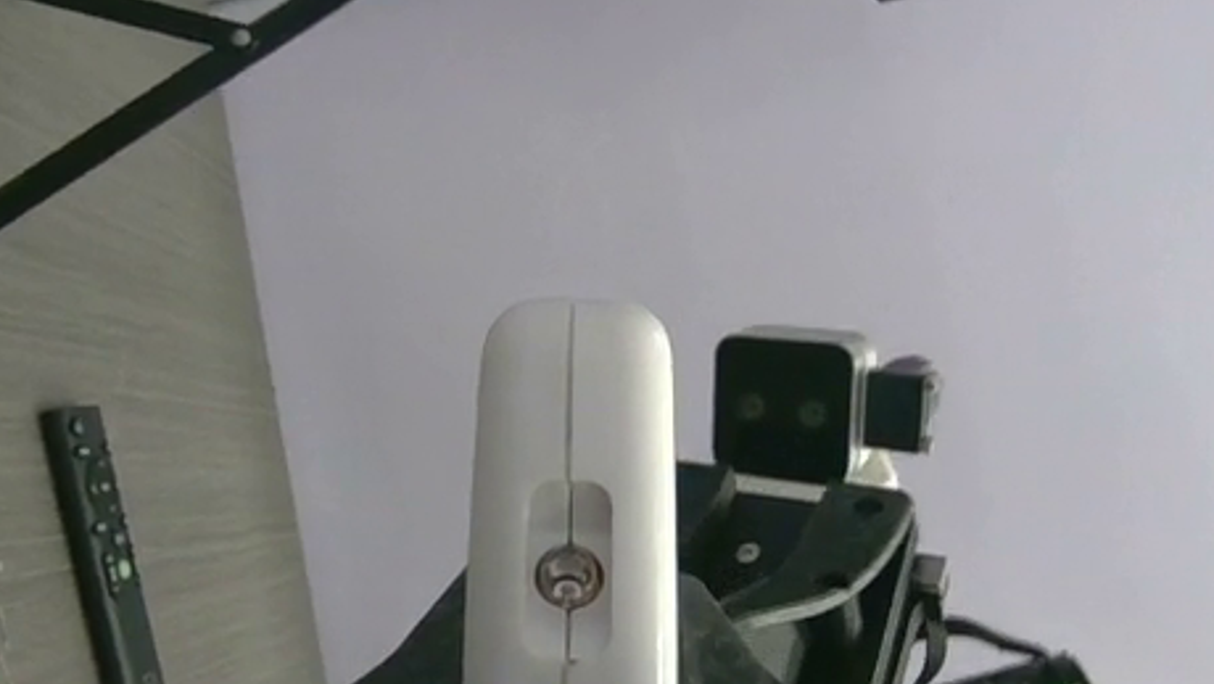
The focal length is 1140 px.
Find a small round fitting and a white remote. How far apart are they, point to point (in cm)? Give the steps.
Small round fitting: at (560, 577), depth ≈ 9.0 cm
White remote: at (568, 423), depth ≈ 9.6 cm
Difference across the image ≈ 1.2 cm
Depth difference = 9.6 − 9.0 = 0.6 cm
Total distance = √(difference across the image² + depth difference²) = √(1.2² + 0.6²) = 1.3 cm
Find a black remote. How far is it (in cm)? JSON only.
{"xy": [104, 563], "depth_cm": 52.4}
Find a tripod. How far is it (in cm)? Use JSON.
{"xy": [104, 128], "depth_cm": 43.3}
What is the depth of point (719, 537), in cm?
29.8
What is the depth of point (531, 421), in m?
0.096
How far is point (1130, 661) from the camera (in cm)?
82.3
